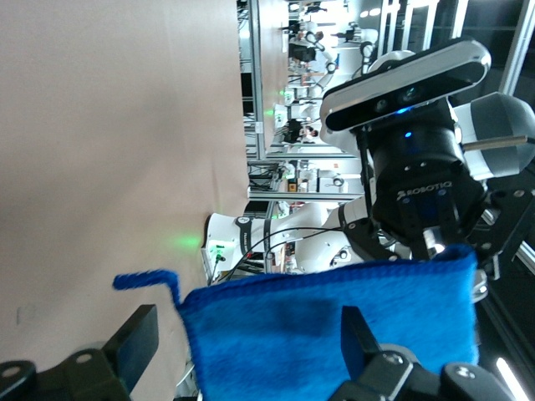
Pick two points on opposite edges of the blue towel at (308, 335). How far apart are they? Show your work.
True size ≈ 13.5 cm
Endpoints: (191, 353), (474, 310)
Size in pixels = √((474 − 191)² + (353 − 310)²) = 286 px
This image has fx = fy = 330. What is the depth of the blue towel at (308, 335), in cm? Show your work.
Depth = focal length × true size / size in pixels = 330 × 13.5 / 286 = 15.6 cm
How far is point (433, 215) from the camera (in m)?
0.208
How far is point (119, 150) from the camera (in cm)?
56.4
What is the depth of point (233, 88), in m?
1.388
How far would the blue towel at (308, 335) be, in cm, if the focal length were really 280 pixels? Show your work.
Depth = focal length × true size / size in pixels = 280 × 13.5 / 286 = 13.2 cm
